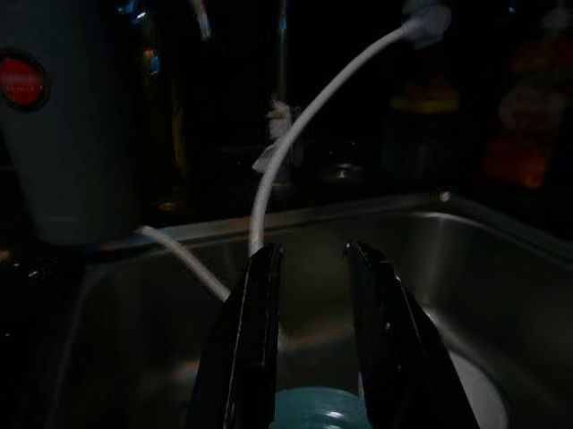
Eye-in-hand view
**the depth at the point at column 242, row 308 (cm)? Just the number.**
7.9

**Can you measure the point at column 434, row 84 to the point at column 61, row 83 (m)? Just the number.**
0.476

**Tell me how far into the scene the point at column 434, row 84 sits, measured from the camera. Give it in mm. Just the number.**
538

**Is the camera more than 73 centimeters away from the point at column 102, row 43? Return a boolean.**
False

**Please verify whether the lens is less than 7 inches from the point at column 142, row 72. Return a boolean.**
False

